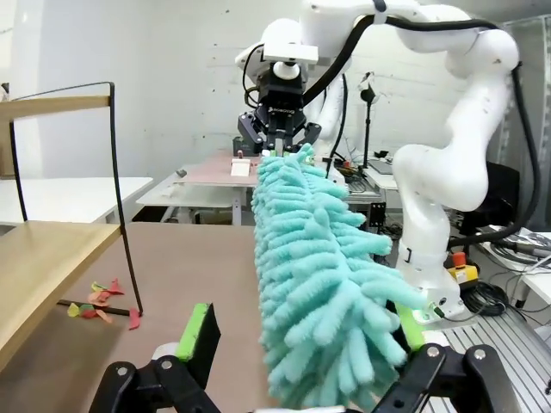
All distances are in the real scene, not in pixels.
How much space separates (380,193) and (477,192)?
1.267 m

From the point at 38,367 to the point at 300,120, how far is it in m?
0.542

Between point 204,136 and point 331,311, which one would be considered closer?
point 331,311

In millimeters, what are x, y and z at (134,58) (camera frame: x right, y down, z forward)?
(-1355, -1475, 2539)

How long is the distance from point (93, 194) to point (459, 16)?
4.265 ft

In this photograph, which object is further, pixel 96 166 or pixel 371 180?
pixel 96 166

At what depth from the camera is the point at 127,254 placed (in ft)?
1.373

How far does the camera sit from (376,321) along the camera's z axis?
0.110 meters

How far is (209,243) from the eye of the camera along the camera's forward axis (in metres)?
0.727

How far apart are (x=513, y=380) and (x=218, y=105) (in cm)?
325.0

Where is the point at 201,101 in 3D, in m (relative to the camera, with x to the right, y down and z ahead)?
(-0.779, -1.165, 3.096)

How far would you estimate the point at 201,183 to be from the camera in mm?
1586

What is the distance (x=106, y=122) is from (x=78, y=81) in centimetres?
50.8

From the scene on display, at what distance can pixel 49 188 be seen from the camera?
114.5cm

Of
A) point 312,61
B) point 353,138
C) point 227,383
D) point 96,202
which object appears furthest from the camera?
point 353,138

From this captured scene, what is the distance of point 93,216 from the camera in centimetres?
87.5

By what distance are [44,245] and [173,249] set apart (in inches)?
14.47

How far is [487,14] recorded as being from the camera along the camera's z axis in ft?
8.659

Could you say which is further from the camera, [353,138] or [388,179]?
[353,138]

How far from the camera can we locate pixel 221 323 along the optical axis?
46.3cm

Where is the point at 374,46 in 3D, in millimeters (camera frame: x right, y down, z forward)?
(1079, -1807, 2985)

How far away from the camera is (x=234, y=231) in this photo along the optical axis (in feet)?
2.647

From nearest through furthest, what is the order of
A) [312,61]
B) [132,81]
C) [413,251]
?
1. [312,61]
2. [413,251]
3. [132,81]
